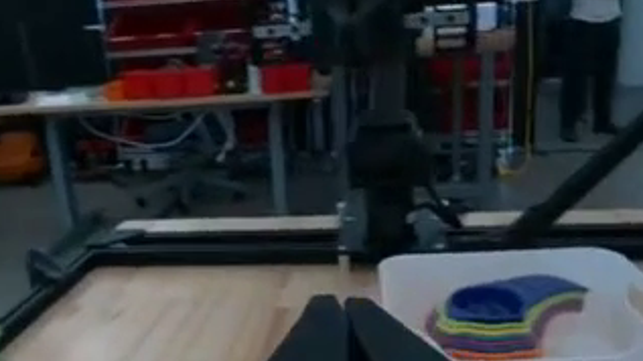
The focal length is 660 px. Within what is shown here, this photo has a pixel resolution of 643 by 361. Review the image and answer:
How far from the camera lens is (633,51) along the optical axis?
14.117 ft

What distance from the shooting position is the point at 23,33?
3.818 m

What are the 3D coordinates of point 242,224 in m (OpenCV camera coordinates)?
(-0.104, 0.057, 0.851)

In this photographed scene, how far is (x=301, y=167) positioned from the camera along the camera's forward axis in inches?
144.33

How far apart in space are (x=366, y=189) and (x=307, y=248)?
94 mm

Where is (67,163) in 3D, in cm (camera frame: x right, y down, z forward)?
(-129.2, -8.6, 329.8)

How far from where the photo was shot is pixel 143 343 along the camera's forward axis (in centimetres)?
57.3

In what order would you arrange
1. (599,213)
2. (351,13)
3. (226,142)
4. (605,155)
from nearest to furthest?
(351,13) → (605,155) → (599,213) → (226,142)

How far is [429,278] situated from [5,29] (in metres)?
3.948

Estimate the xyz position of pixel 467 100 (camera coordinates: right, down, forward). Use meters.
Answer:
(0.763, -0.417, 3.527)

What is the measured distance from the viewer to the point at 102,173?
145.38 inches

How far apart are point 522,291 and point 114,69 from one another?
11.784ft

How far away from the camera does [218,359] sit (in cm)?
54.0

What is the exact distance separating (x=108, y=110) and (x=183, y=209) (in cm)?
68.8

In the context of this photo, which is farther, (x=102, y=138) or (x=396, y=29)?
(x=102, y=138)

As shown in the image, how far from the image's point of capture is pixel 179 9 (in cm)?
369.4

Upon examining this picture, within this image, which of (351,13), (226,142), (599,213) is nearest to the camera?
(351,13)

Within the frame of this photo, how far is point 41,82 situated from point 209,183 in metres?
1.237

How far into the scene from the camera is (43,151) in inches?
159.78

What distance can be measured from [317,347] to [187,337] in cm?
52.4

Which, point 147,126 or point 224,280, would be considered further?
point 147,126

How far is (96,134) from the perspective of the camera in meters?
3.635

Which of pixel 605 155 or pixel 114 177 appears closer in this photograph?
pixel 605 155
